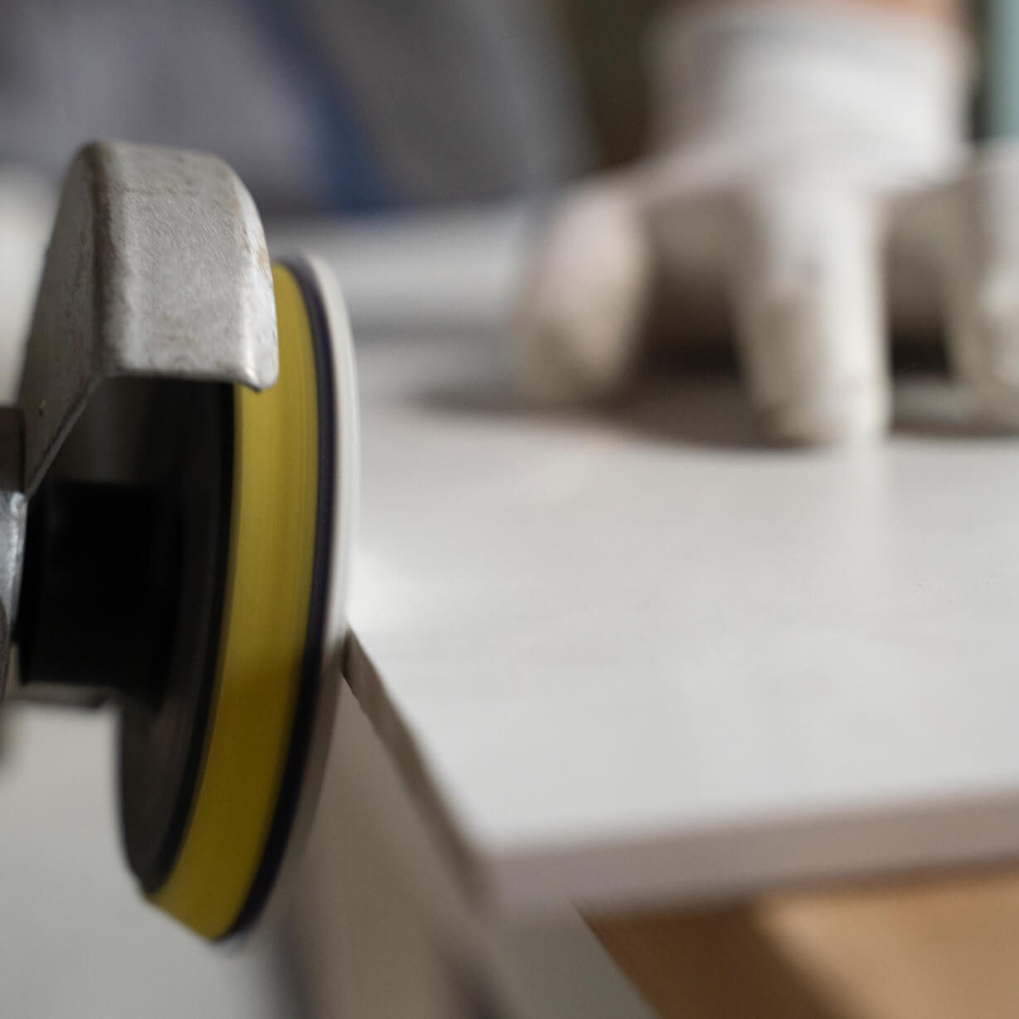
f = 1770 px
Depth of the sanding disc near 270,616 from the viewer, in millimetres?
316 millimetres

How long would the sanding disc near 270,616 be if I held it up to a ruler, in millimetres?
122 millimetres

